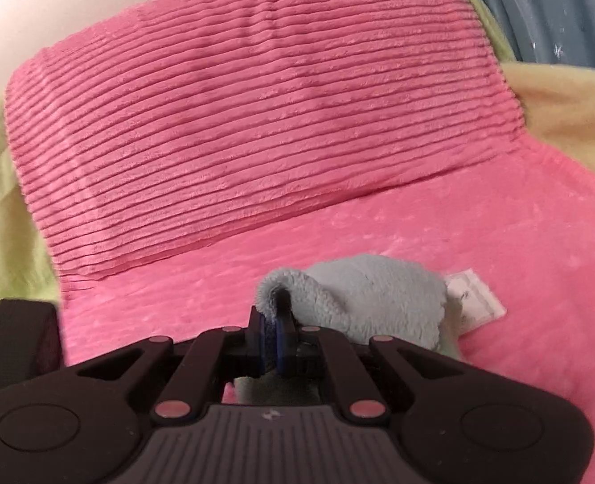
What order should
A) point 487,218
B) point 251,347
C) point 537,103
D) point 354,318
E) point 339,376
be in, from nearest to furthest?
point 339,376 < point 251,347 < point 354,318 < point 487,218 < point 537,103

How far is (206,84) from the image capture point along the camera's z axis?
0.41m

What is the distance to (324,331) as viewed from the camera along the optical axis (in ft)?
0.32

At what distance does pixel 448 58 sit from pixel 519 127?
0.583 feet

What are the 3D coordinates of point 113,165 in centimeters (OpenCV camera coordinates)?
(-26.9, -11.4, 42.6)

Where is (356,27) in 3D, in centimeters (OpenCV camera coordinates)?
(9.3, -31.8, 41.6)

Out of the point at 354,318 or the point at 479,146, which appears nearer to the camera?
the point at 354,318

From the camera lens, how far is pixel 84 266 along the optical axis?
46.7cm

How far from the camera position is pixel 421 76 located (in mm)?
445

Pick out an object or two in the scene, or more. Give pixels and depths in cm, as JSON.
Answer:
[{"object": "cloth", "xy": [362, 296], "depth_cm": 13.3}]

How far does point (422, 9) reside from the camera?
41.5 cm

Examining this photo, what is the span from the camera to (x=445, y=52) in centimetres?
43.6

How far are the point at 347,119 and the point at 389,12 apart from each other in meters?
0.20

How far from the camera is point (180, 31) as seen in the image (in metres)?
0.39

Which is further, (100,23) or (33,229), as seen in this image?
(33,229)

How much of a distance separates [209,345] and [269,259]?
323 millimetres

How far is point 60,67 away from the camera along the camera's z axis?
37.7cm

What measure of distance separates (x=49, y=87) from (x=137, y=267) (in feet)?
1.12
